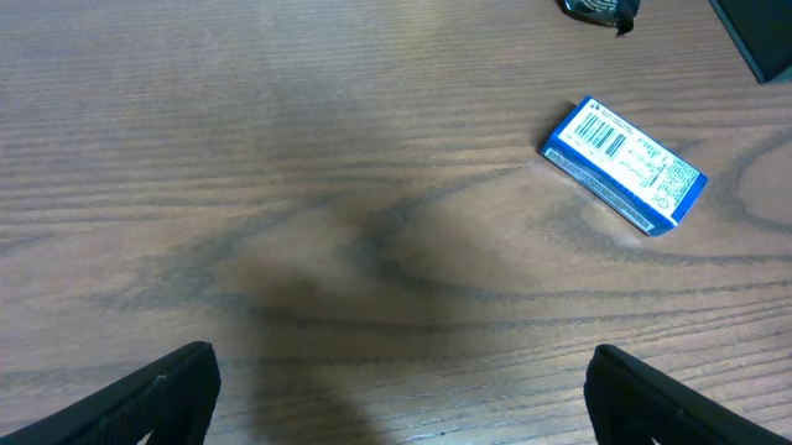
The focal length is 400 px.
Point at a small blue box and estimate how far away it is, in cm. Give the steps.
Pixel: (625, 167)
Endpoints: (564, 121), (686, 212)
Apparent size = √((686 − 564)² + (212 − 121)²) = 152 px
Real size ≈ 7.5 cm
Distance = focal length × real size / apparent size = 400 × 7.5 / 152 = 19.7 cm
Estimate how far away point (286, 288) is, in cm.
19.7
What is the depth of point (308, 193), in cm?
21.5
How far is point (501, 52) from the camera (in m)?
0.26
